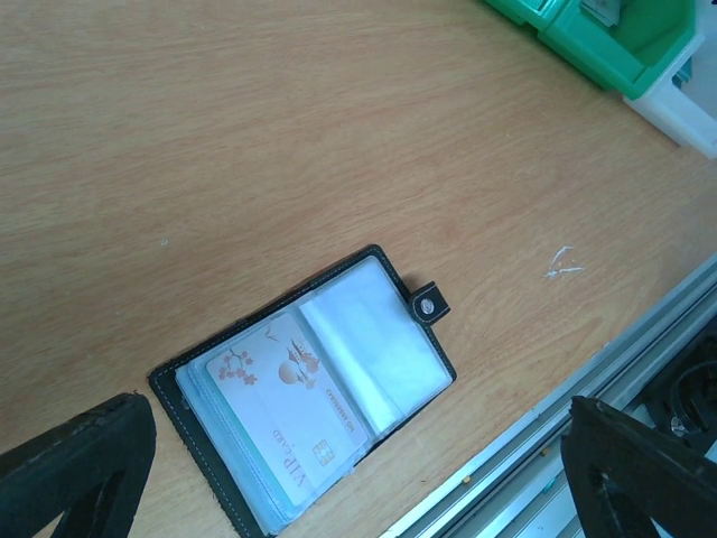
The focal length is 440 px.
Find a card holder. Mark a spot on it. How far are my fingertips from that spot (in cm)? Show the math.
Where the fingertips would meet: at (358, 421), depth ≈ 9.5 cm
Card holder: at (280, 402), depth ≈ 22.9 cm
Ahead = object depth - fingertip depth = 22.9 - 9.5 = 13.4 cm
Right of the fingertips ≈ -4.0 cm
Down from the fingertips ≈ 3.8 cm
Distance = √(ahead² + right² + down²) = √(13.4² + (-4.0)² + 3.8²) = 14.5 cm
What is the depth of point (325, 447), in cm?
23.3
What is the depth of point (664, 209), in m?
0.45
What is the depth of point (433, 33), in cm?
36.8
